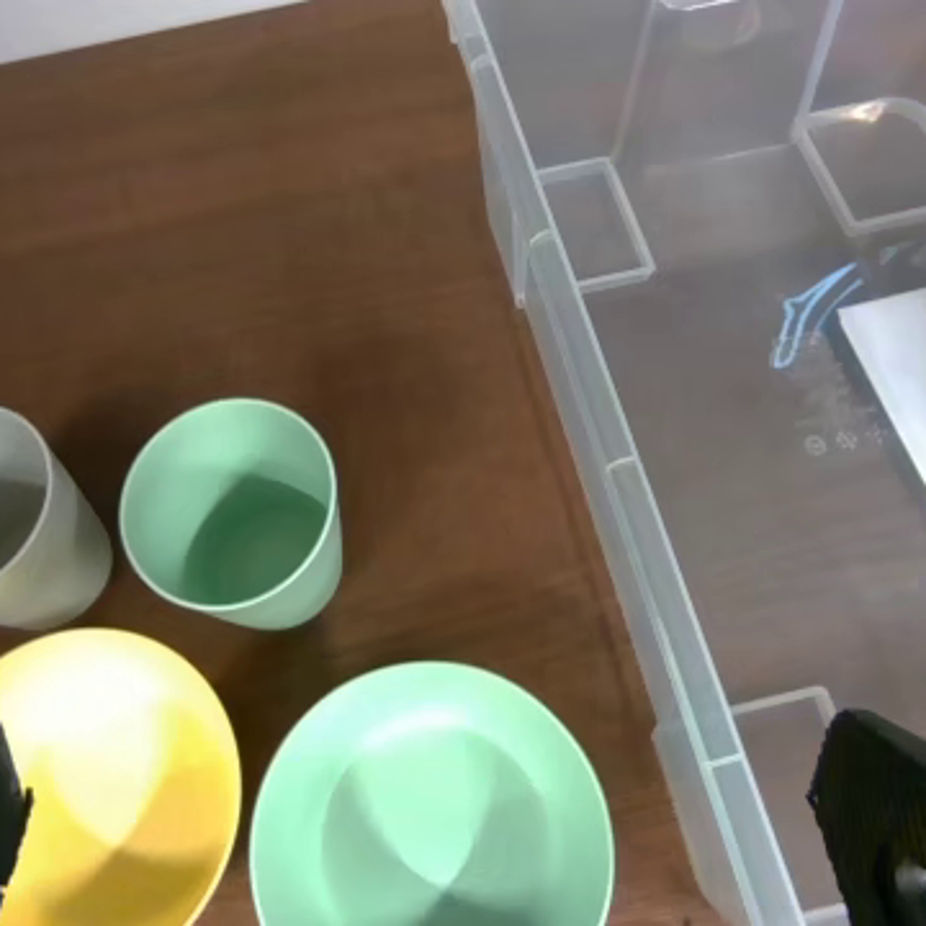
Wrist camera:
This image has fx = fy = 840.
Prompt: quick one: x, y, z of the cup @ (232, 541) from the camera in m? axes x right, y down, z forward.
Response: -0.085, 0.033, 0.366

